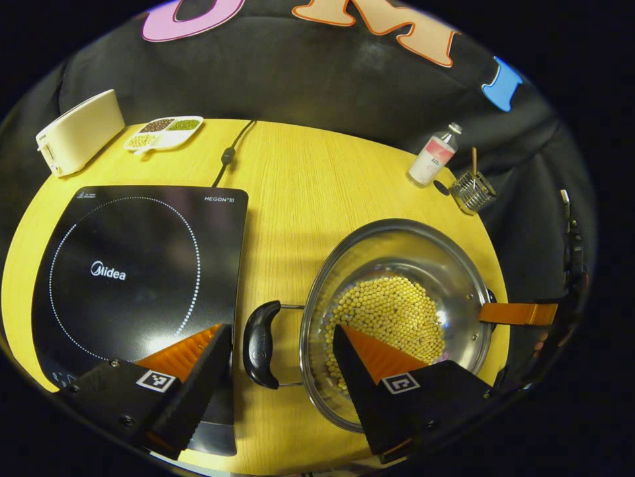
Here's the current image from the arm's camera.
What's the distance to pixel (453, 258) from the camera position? about 23 cm
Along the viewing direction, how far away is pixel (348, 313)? about 21 cm
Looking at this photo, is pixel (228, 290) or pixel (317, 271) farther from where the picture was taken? pixel (317, 271)
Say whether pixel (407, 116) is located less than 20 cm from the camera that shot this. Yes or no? no
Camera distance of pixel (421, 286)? about 25 cm
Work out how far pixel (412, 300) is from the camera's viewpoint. about 23 cm
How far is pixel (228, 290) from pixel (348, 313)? about 12 cm
